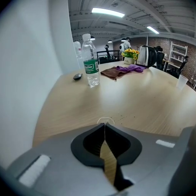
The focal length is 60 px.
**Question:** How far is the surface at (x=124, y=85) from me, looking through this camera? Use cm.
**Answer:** The surface at (x=124, y=85) sits about 24.9 centimetres away.

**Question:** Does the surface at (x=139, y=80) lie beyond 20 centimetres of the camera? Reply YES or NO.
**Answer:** YES.

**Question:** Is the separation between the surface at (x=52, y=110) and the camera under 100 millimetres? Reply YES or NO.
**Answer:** NO.

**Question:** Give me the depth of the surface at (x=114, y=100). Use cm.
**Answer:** 19.7 centimetres or so.

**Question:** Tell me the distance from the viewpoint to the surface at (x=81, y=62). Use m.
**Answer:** Maybe 1.409 metres.

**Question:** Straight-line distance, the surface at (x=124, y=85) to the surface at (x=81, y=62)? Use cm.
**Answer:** Just about 157.2 centimetres.

